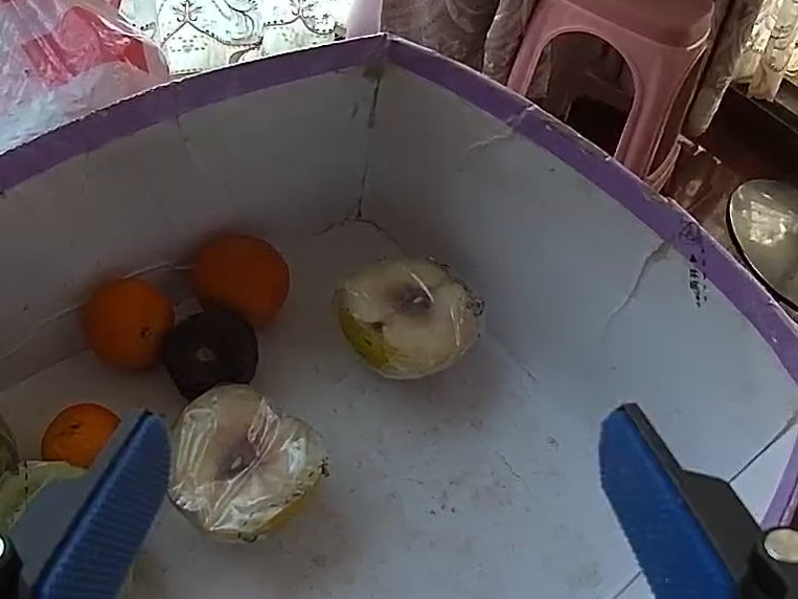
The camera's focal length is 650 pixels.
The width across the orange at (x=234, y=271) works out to 5 cm.
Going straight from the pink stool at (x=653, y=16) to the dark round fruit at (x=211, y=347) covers 92 cm.
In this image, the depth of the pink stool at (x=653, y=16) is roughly 92 cm.
